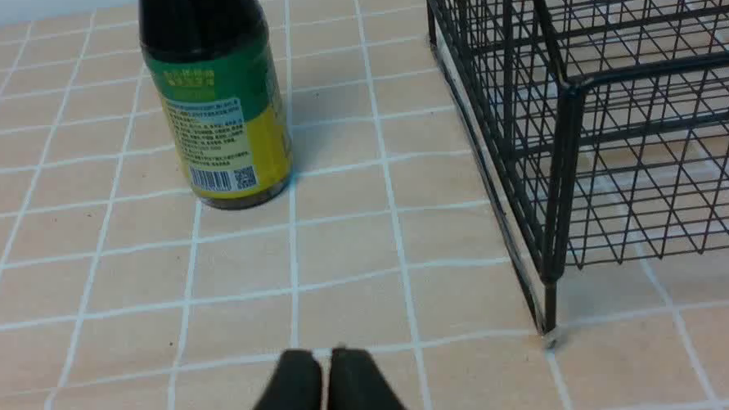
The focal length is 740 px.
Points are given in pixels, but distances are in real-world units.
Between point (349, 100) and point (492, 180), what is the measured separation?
10.8 centimetres

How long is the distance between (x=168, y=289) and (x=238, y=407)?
0.075 metres

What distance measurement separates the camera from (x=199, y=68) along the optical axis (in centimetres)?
30.0

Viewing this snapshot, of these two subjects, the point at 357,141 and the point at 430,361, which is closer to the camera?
the point at 430,361

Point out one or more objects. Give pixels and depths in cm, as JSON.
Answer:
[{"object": "squat bottle", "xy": [213, 71], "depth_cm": 30.3}]

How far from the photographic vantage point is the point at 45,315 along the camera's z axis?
32.0 centimetres

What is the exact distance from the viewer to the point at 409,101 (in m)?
0.419

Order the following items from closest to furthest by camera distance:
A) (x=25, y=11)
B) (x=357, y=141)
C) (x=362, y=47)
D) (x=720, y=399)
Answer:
(x=720, y=399) → (x=357, y=141) → (x=362, y=47) → (x=25, y=11)

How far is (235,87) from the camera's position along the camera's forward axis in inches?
12.28

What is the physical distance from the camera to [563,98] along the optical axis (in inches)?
8.30

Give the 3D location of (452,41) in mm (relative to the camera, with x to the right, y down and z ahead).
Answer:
(47, -88, 406)

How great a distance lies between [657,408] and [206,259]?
0.195 metres

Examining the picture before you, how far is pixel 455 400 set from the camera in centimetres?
27.1

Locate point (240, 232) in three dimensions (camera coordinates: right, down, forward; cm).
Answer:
(-5.9, 1.3, 35.1)

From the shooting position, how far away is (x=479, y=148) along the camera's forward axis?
1.241 feet

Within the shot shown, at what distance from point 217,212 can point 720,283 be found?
0.222 m

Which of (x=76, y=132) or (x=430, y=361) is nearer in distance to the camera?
(x=430, y=361)

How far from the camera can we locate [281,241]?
34.3 centimetres
